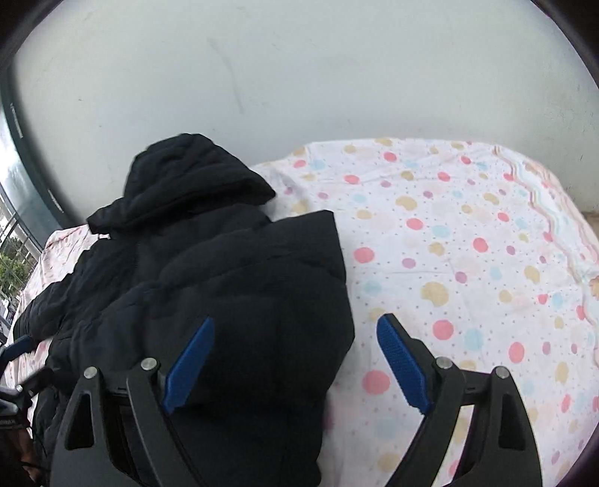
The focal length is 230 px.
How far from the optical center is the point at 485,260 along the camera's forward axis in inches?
8.75

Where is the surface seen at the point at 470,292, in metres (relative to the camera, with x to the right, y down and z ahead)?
(0.198, 0.052, 0.206)

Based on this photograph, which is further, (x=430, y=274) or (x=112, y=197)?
(x=112, y=197)

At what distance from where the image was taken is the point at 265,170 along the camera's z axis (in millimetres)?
430

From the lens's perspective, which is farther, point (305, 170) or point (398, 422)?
point (305, 170)

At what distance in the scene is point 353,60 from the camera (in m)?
0.329

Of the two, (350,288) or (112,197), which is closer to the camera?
(350,288)

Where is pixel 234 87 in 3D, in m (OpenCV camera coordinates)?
(-0.131, -0.332, 0.382)

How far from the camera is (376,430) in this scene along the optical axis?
0.489 feet

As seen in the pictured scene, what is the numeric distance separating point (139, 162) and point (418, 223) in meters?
0.471

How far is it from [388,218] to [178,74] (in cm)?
51.5

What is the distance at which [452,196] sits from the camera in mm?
304

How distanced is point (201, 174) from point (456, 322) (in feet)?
1.216

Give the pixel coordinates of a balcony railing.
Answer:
(7, 270)

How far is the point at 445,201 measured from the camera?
300mm

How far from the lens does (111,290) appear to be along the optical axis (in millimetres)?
286

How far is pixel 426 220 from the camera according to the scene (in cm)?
28.5

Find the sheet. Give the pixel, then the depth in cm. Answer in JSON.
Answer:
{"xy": [467, 262], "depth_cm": 22.9}

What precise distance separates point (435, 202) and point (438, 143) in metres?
0.207
